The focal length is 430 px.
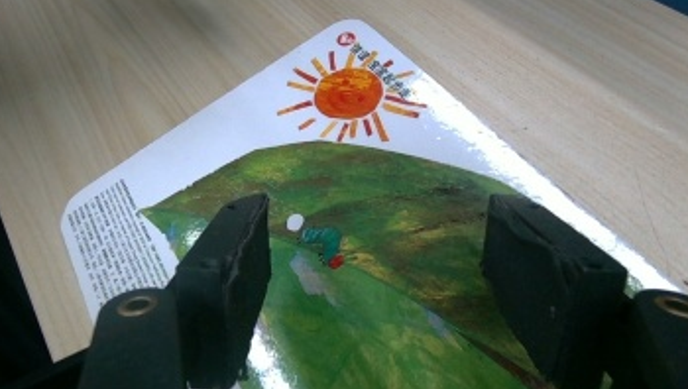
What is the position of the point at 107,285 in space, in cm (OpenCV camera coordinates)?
(-7.8, 3.0, 13.9)

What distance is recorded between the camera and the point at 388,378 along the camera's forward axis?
0.103 meters

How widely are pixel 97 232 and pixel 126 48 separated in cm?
9.0

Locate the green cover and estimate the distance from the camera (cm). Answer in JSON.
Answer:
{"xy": [384, 256], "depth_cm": 11.7}

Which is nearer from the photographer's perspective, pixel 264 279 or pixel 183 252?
pixel 264 279

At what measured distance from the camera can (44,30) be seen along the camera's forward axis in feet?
0.673

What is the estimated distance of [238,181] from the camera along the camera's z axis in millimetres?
143

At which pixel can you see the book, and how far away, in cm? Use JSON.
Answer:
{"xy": [354, 217], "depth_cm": 12.5}

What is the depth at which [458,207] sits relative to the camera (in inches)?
4.75

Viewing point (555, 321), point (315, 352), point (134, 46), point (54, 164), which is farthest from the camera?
point (134, 46)

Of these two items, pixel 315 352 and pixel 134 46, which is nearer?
pixel 315 352

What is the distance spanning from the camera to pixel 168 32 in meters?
0.190

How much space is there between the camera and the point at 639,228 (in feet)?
0.394

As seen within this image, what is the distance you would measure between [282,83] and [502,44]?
82 millimetres

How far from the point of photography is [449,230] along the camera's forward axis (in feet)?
0.387

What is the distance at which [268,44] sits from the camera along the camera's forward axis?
17.6 cm

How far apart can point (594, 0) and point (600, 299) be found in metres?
0.138

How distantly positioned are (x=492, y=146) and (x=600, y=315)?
0.076 metres

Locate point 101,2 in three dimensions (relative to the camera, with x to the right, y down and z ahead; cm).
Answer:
(-12.0, -9.5, 20.8)
